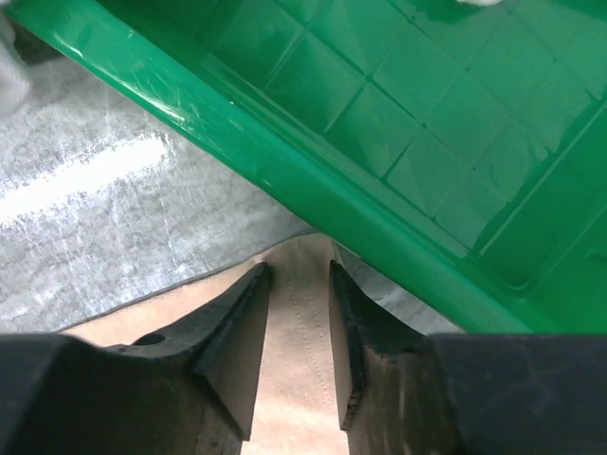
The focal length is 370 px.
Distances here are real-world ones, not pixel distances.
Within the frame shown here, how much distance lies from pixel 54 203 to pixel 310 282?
0.333ft

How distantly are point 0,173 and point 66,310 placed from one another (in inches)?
2.21

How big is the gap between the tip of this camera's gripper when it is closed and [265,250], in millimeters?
16

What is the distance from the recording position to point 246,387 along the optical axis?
101 millimetres

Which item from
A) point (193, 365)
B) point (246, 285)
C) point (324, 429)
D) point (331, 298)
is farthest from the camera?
point (324, 429)

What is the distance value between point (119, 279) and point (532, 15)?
186 millimetres

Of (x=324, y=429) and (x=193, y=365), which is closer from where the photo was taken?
(x=193, y=365)

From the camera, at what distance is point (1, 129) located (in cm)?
12.7

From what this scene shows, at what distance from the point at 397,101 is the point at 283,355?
0.378 feet

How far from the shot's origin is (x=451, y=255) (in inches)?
6.03

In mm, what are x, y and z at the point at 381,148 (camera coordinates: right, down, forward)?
(27, -29, 142)

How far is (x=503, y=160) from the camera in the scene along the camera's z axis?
0.489 ft

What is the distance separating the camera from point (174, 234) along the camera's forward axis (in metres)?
0.144

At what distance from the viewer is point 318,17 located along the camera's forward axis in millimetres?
128

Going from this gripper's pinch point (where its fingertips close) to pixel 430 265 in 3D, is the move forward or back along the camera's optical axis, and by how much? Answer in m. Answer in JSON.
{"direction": "back", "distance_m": 0.059}

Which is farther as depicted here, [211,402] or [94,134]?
[94,134]

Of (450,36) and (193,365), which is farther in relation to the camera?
(450,36)

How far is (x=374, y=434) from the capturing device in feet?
0.200

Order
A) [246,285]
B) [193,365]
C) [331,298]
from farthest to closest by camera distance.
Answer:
1. [331,298]
2. [246,285]
3. [193,365]

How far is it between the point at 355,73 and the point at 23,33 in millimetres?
110

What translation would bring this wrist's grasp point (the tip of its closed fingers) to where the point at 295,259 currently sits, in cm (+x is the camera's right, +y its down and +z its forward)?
(-0.1, -0.5, 0.3)

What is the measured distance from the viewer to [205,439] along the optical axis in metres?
0.072

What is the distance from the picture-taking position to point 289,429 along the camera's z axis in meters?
0.174

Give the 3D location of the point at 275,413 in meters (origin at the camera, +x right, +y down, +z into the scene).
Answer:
(-0.016, 0.087, 0.171)

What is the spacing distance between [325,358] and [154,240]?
0.292 ft

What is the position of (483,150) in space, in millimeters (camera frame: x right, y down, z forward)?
(68, -30, 147)

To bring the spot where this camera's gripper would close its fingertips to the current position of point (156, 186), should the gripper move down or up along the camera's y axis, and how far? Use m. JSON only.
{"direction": "up", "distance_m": 0.033}
